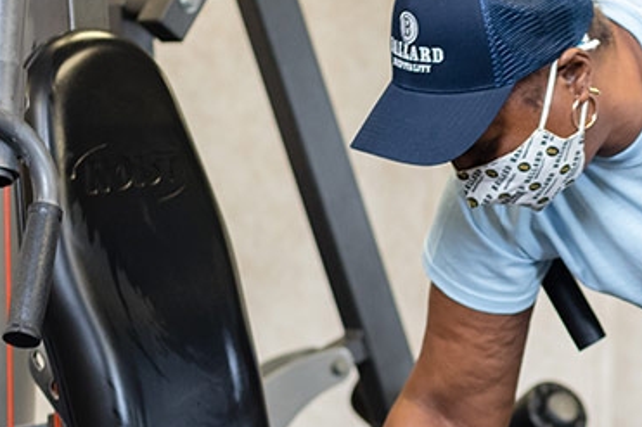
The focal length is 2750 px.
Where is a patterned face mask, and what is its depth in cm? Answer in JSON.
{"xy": [530, 165], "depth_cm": 261.5}
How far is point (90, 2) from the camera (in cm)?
302.1
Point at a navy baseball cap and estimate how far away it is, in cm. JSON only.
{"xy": [473, 38], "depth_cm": 250.9}
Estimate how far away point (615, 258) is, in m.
2.82
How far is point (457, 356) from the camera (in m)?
2.89
